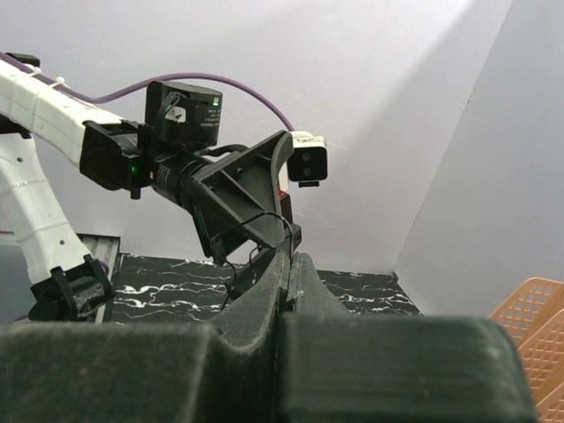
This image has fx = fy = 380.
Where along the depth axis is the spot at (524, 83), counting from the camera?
It's about 77.9 cm away.

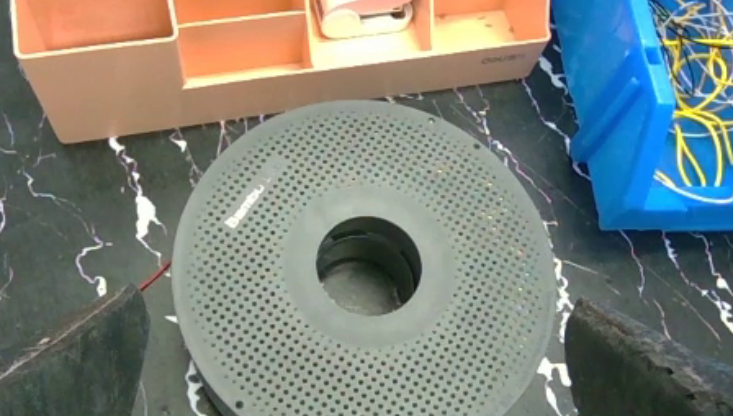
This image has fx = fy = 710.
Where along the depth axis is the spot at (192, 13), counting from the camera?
It's about 44.6 cm away.

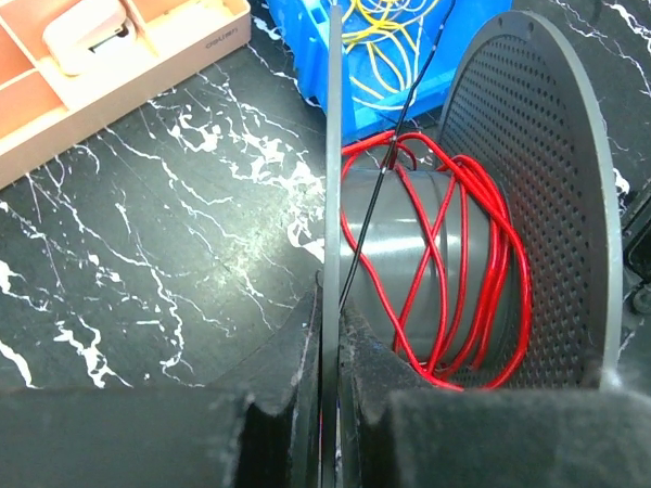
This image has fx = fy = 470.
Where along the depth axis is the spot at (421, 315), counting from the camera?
It's about 16.7 cm away.

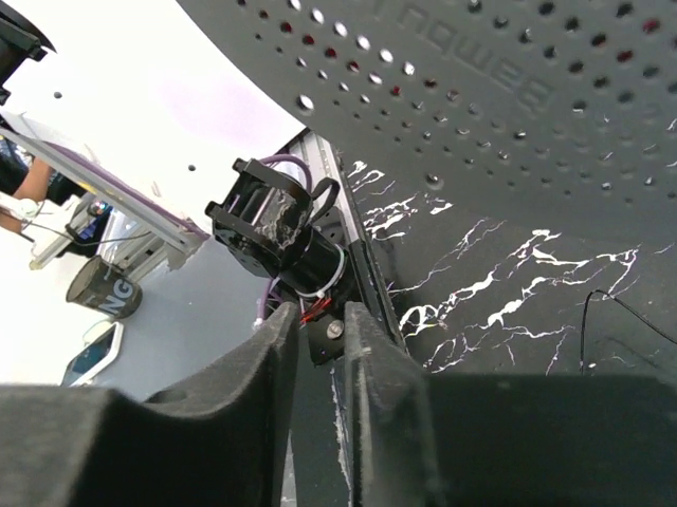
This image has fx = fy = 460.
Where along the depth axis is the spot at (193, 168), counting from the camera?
It's about 39.1 cm away.

